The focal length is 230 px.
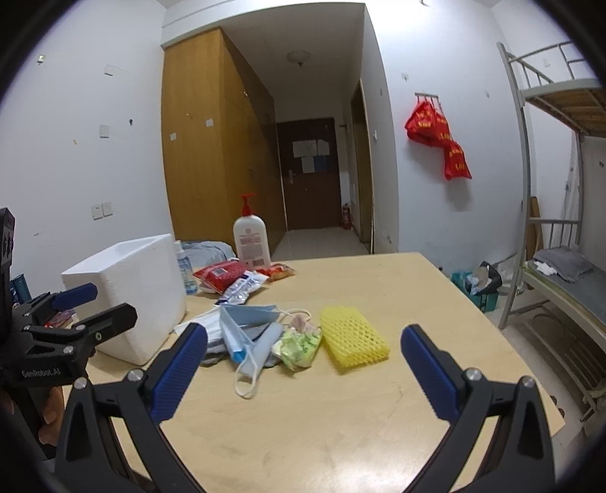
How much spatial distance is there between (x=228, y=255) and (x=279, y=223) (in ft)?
6.477

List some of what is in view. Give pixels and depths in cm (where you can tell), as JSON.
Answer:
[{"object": "yellow foam net", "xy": [352, 336]}, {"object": "white foam box", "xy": [132, 288], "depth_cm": 27.1}, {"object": "green crumpled wrapper", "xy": [299, 343], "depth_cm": 27.8}, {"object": "wardrobe", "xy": [212, 159], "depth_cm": 161.8}, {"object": "pump bottle", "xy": [252, 239], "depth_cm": 55.4}]

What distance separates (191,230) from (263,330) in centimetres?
178.6

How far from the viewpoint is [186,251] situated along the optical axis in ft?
5.602

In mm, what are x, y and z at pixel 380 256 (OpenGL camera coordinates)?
(210, 5, -615)

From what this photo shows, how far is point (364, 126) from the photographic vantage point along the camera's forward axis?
7.979 feet

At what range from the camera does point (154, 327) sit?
12.16 inches

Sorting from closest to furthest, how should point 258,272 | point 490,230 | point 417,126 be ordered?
1. point 258,272
2. point 417,126
3. point 490,230

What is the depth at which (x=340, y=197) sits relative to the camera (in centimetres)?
413.6

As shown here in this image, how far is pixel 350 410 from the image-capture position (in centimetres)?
20.3

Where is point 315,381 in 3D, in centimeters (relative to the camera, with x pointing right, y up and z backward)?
(1.4, -14.7, -24.9)

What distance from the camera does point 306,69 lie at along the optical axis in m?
2.448

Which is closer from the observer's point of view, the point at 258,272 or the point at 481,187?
the point at 258,272

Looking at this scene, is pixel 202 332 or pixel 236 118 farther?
pixel 236 118

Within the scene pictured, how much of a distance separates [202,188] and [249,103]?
132.1cm

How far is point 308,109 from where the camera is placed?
360.7 cm

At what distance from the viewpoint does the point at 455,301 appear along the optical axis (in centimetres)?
35.9

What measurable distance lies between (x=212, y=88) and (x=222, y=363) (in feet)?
6.525
